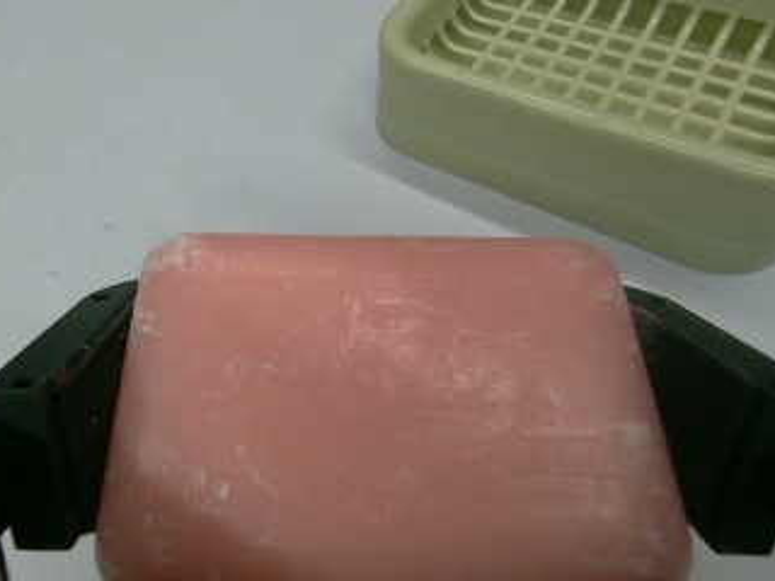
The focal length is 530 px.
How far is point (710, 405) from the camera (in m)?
0.068
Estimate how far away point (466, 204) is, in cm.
15.7
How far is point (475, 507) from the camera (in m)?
0.060
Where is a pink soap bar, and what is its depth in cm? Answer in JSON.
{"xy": [388, 424], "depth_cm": 6.5}
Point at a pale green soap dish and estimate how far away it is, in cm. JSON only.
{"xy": [543, 102], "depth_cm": 13.0}
